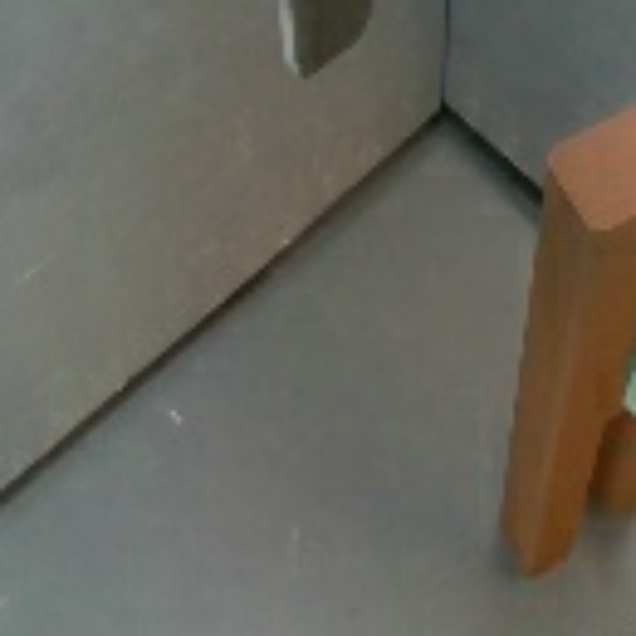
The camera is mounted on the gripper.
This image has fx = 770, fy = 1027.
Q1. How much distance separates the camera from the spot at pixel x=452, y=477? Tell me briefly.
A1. Roughly 314 mm from the viewpoint.

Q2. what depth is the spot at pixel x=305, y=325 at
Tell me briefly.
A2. It's roughly 360 mm from the lens.

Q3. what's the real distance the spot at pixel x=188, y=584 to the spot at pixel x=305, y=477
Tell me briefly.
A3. It comes to 56 mm.

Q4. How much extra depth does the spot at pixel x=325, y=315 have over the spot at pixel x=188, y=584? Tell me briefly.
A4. About 54 mm further away.

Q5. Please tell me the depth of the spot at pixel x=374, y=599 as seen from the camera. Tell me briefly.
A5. It's roughly 294 mm from the lens.

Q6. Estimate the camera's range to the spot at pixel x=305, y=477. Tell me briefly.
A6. Roughly 323 mm from the viewpoint.

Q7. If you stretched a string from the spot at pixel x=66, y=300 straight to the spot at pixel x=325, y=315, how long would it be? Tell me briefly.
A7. It comes to 111 mm.

